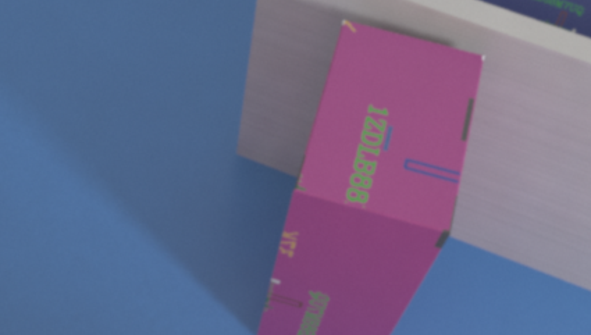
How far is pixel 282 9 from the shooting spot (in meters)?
0.45

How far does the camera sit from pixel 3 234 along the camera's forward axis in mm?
521

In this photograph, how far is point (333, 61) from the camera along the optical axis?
40.9 centimetres

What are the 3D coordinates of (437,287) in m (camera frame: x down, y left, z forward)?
(0.068, -0.080, 0.540)

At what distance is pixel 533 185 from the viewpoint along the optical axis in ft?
1.62

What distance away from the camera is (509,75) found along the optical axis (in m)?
0.44

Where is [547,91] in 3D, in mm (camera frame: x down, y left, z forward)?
(-34, -112, 436)

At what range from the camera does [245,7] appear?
63.1 cm

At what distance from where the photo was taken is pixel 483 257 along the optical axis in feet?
1.82

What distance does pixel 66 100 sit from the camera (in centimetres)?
57.5
